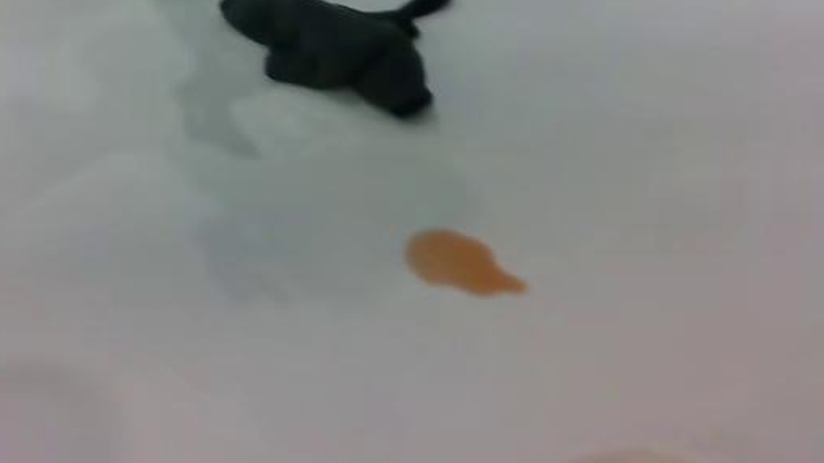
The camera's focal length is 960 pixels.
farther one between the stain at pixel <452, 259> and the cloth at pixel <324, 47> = The cloth.
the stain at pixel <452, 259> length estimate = 1.8 inches.
